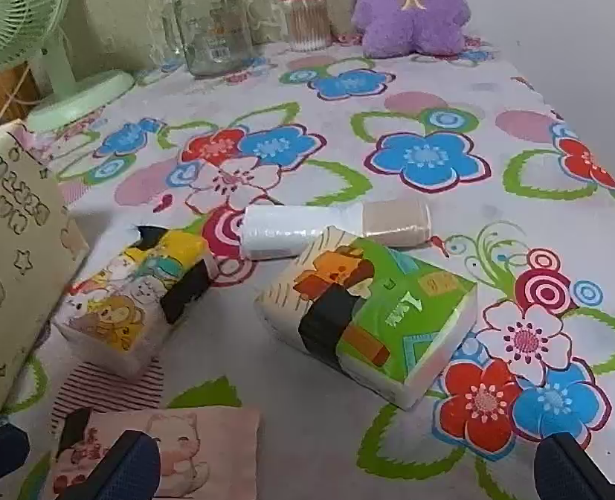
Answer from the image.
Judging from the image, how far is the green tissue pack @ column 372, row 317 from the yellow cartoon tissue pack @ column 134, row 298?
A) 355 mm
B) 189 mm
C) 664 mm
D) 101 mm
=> D) 101 mm
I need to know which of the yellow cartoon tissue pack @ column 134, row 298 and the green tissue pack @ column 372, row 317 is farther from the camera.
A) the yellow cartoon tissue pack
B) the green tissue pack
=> A) the yellow cartoon tissue pack
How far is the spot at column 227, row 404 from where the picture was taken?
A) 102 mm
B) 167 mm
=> B) 167 mm
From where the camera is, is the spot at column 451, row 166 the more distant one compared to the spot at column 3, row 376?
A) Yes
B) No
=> A) Yes
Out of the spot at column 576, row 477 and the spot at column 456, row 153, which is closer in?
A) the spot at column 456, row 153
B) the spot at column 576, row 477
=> B) the spot at column 576, row 477
